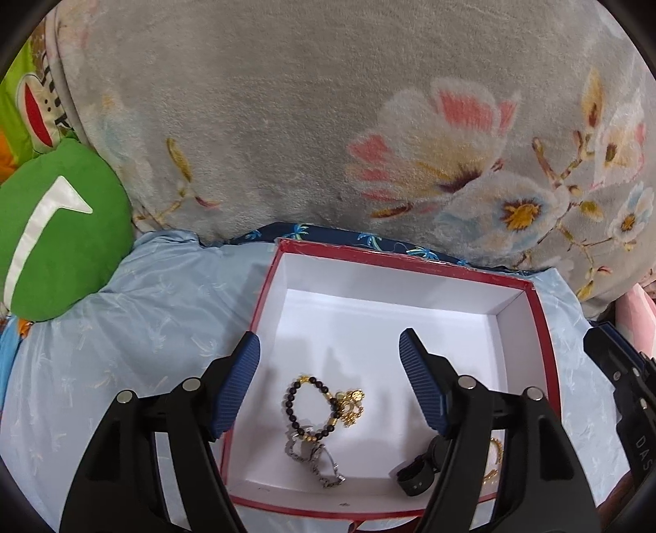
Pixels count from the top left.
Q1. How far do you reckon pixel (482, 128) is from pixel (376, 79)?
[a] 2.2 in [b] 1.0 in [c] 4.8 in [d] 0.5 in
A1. c

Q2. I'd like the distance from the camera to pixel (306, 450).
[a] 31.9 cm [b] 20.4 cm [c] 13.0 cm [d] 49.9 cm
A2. b

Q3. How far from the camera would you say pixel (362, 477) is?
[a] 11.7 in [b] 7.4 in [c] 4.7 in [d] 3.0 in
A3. b

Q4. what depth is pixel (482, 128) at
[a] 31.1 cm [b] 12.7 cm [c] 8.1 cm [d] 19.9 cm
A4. d

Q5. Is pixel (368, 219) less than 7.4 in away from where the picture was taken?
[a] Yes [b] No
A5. b

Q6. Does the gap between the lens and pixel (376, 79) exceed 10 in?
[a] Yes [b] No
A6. b

